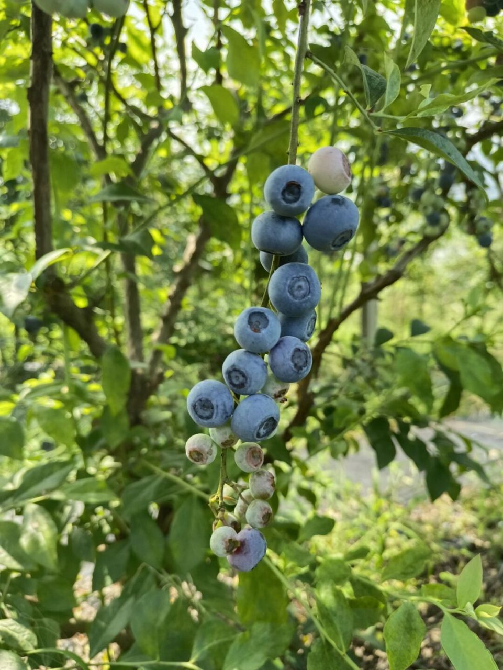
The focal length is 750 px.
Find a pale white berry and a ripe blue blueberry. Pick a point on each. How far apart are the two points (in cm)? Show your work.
Pale white berry: at (330, 170), depth ≈ 22.1 cm
Ripe blue blueberry: at (331, 223), depth ≈ 21.6 cm
Gap across the image ≈ 1.6 cm
Depth gap = 22.1 - 21.6 = 0.5 cm
Straight-line distance = √(gap across the image² + depth gap²) = √(1.6² + 0.5²) = 1.7 cm
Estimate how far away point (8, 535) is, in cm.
32.1
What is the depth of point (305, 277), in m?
0.211
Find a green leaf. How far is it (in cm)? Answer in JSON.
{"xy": [438, 148], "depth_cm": 20.6}
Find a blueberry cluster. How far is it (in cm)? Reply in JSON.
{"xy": [276, 341], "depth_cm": 21.6}
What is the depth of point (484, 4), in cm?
31.6
